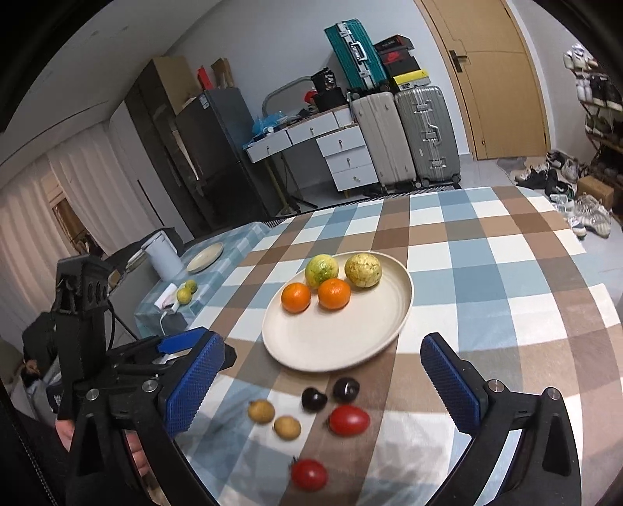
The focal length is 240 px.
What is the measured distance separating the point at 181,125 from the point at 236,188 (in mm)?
1084

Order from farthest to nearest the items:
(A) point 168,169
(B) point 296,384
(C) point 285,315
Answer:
(A) point 168,169 > (C) point 285,315 > (B) point 296,384

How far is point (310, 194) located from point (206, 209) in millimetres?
1389

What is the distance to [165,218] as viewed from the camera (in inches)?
117.49

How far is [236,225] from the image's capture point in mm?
2797

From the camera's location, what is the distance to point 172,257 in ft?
3.522

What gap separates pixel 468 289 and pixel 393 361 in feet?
0.432

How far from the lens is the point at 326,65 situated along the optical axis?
68.44 inches

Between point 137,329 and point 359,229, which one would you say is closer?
point 359,229

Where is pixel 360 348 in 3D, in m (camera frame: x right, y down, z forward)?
(0.043, 0.089, 0.256)

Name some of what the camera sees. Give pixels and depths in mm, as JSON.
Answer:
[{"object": "white kettle", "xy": [164, 259], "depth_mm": 1031}, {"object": "cream plate", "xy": [343, 335], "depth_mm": 282}]

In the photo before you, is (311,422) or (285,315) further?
(285,315)

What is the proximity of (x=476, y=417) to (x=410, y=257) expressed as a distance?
1.037 feet

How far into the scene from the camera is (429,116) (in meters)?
1.364

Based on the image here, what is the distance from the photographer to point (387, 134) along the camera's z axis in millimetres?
1578

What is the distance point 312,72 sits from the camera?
1828 mm

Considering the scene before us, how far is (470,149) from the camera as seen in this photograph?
77.43 inches

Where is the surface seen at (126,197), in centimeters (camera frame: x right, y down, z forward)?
(-297.8, -108.6, 259.3)
